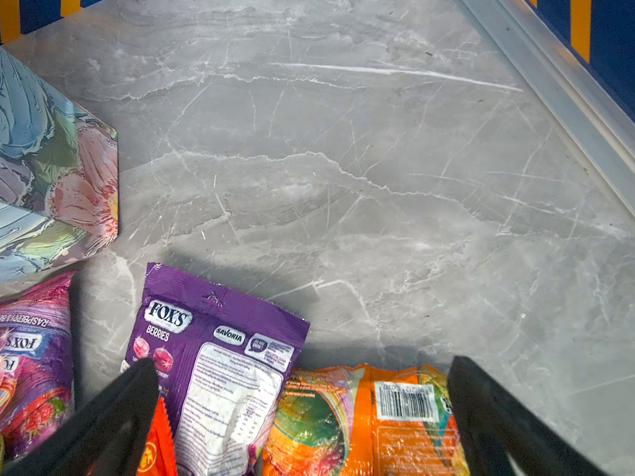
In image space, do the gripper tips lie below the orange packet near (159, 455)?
no
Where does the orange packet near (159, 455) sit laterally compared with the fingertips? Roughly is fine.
8 cm to the left
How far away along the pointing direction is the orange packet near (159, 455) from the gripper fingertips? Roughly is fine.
3 cm
